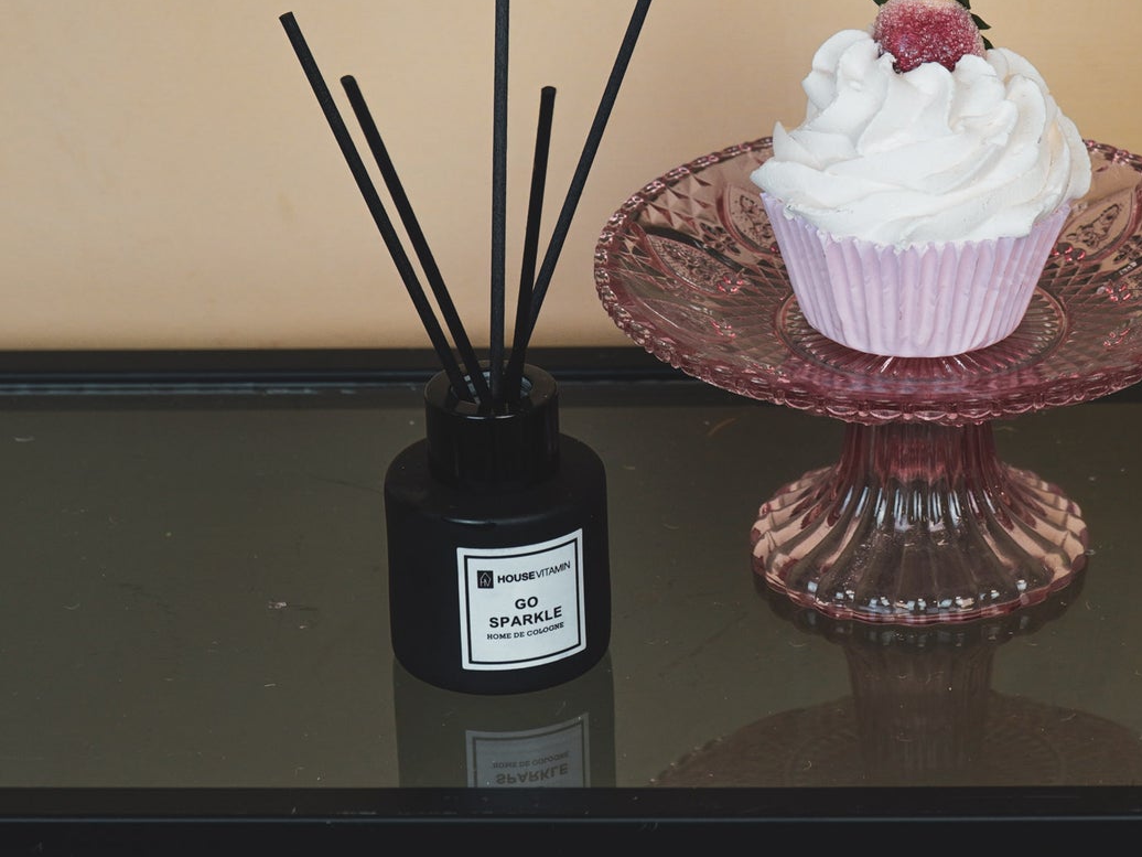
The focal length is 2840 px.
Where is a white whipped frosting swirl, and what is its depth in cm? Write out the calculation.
Pixel: (924, 149)
Edges: (774, 142), (1087, 152)
Size in pixels = √((1087 − 774)² + (152 − 142)²) = 313 px
Real size ≈ 9.4 cm
Distance = focal length × real size ÷ size in pixels = 2840 × 9.4 ÷ 313 = 85.3 cm
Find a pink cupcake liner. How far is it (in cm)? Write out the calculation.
Pixel: (912, 286)
Edges: (787, 274), (1033, 292)
Size in pixels = √((1033 − 787)² + (292 − 274)²) = 247 px
Real size ≈ 7.6 cm
Distance = focal length × real size ÷ size in pixels = 2840 × 7.6 ÷ 247 = 87.4 cm
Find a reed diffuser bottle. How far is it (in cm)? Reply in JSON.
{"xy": [493, 431], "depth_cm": 83.0}
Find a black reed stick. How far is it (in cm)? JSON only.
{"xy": [499, 175], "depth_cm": 84.3}
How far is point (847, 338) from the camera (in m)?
0.890
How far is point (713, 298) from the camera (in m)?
0.918
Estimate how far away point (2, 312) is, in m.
1.069
